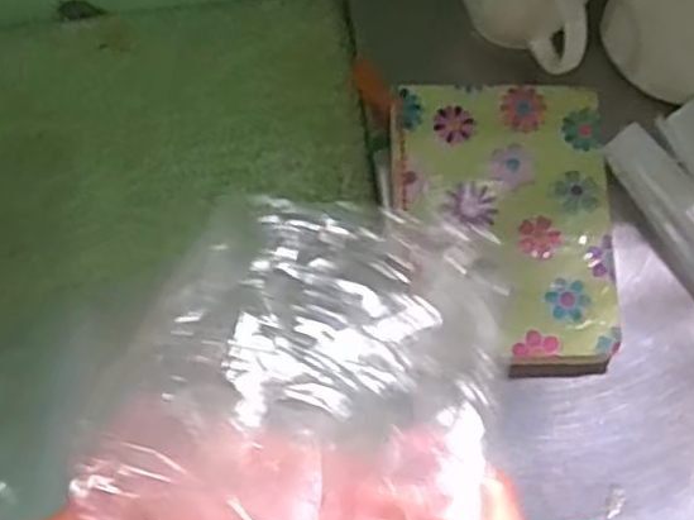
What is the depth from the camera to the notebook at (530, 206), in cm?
58.7
